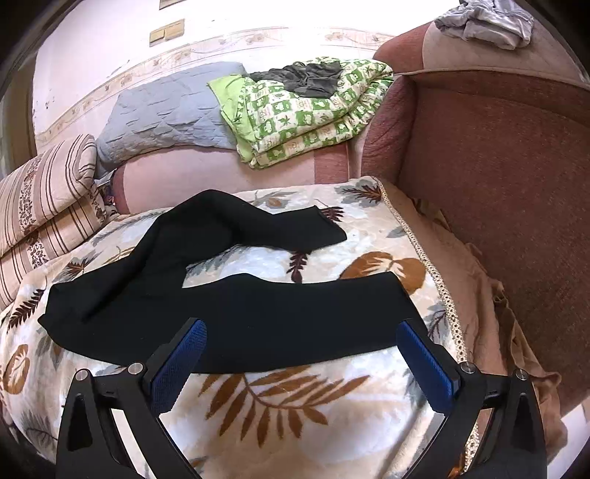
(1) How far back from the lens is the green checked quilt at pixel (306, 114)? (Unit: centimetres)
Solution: That's 45.5 cm.
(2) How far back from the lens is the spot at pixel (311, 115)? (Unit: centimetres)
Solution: That's 45.9 cm.
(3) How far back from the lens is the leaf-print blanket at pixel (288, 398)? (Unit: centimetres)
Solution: That's 17.2 cm.
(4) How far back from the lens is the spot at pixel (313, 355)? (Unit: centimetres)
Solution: That's 20.5 cm.
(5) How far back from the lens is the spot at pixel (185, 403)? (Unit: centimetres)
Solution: That's 15.8 cm.
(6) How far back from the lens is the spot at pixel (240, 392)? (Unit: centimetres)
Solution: That's 17.5 cm.
